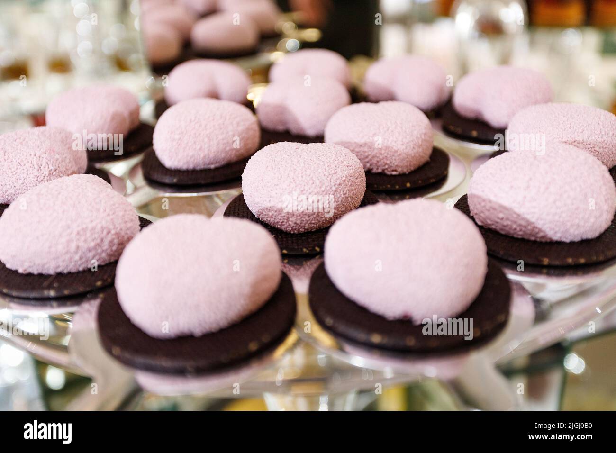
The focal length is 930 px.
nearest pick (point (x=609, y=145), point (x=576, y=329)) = Point (x=576, y=329).
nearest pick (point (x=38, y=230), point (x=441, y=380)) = Point (x=441, y=380).
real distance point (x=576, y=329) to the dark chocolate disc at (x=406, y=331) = 72mm.
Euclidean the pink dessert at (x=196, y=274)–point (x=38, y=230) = 88mm.
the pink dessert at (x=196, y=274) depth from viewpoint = 359mm.
